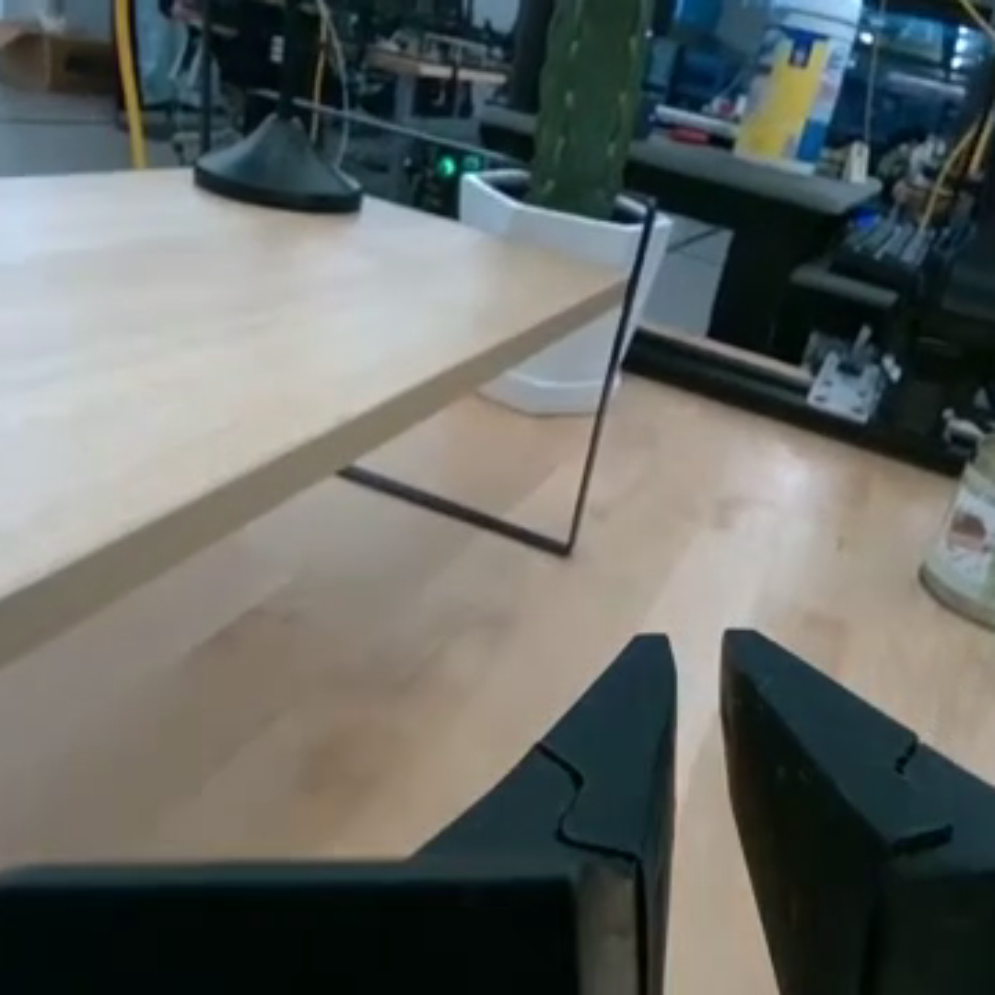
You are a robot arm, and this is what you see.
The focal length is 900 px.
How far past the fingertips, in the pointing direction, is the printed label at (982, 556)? Still 35 cm.
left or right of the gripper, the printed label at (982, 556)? Easy: right.
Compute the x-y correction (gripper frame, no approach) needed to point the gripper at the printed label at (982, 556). The gripper should go 19 cm to the right and 14 cm down.
